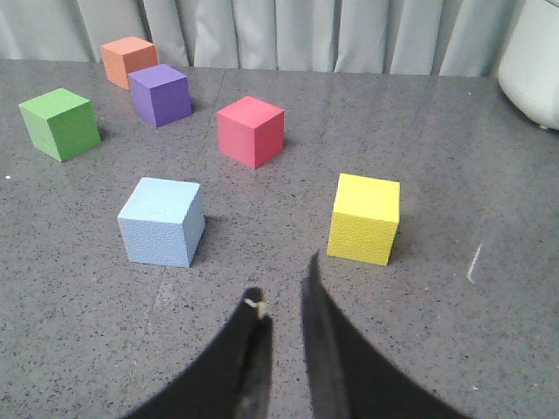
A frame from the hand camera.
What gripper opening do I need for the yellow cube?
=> ~0.058 m
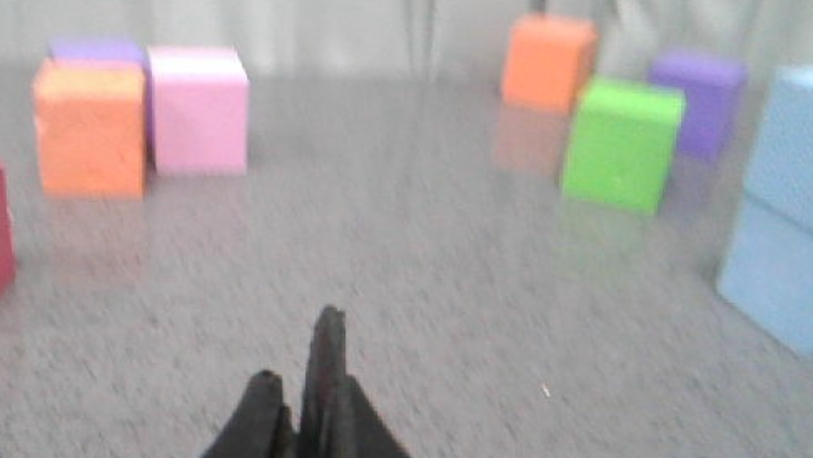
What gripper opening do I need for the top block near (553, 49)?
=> ~0.071 m
